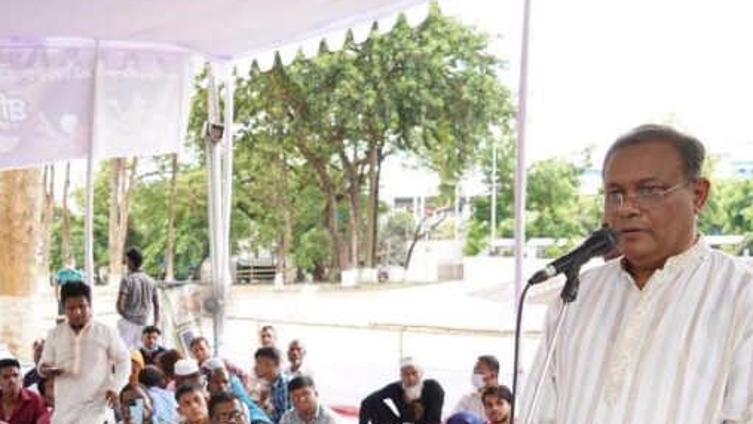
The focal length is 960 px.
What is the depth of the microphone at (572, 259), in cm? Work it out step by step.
Opposite edges: (531, 285), (614, 234)
Real size across the view ≈ 17.2 cm
Size in the image = √((614 − 531)² + (285 − 234)²) = 97 px
Depth = focal length × real size ÷ size in the image = 960 × 17.2 ÷ 97 = 170.2 cm
